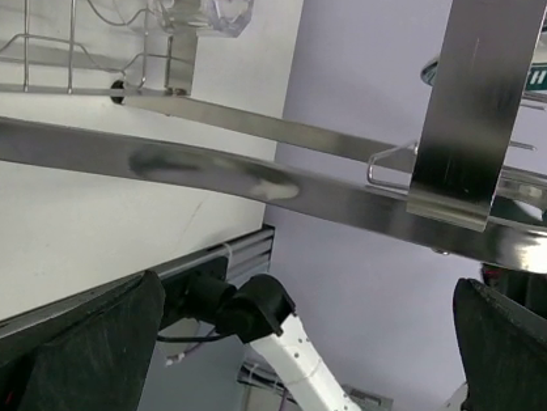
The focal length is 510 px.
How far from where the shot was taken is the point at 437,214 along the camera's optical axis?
0.182 m

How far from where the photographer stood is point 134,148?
0.257 meters

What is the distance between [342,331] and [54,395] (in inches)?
36.69

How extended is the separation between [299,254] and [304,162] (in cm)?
18.1

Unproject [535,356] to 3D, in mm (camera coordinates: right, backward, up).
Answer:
(47, -86, -27)

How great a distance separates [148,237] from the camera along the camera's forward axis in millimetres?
645

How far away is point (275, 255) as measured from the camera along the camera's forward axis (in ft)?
3.345

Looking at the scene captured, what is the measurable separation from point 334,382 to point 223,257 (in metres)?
0.260

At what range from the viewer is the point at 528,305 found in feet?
1.467

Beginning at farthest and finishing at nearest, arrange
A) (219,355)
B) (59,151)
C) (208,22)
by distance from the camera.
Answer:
1. (219,355)
2. (208,22)
3. (59,151)

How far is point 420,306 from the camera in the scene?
0.919m

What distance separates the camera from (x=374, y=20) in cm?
87.3

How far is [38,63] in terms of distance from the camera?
17.47 inches

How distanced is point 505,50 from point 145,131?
48.1 centimetres

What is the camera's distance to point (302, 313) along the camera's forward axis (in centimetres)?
101.6

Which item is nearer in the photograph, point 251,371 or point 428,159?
point 428,159

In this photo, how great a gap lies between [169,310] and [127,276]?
0.103 meters

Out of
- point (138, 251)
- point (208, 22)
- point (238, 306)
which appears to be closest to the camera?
point (208, 22)

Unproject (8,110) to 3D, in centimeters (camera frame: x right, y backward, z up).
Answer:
(-20.9, -43.1, 7.5)

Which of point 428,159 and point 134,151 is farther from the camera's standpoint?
point 134,151

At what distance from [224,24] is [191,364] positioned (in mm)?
581

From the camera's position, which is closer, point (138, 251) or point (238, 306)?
point (138, 251)

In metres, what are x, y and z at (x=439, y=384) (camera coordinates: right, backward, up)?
(0.312, -0.927, -0.337)
